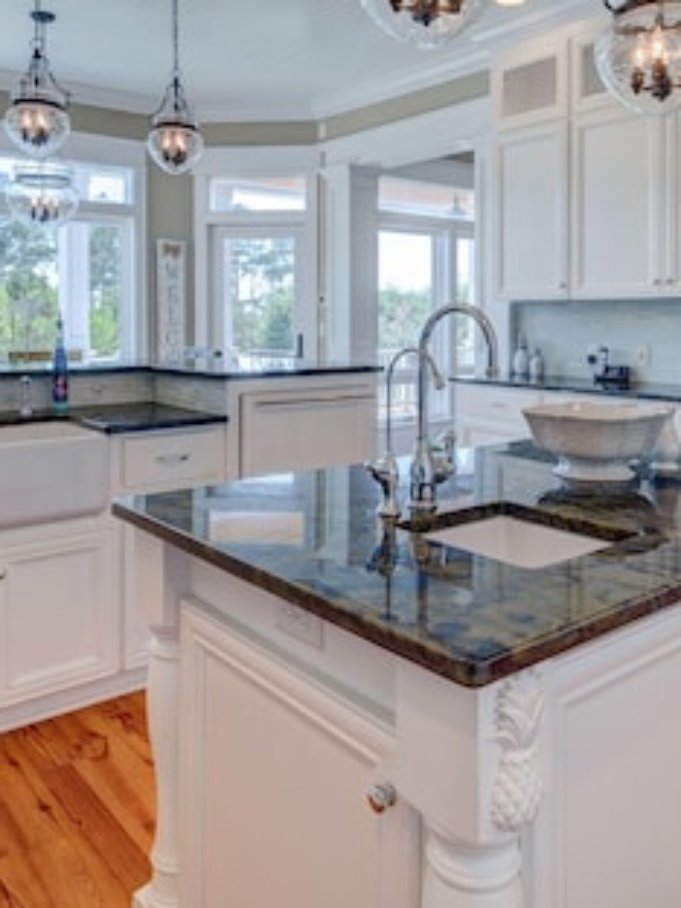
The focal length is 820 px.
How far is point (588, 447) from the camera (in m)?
1.779
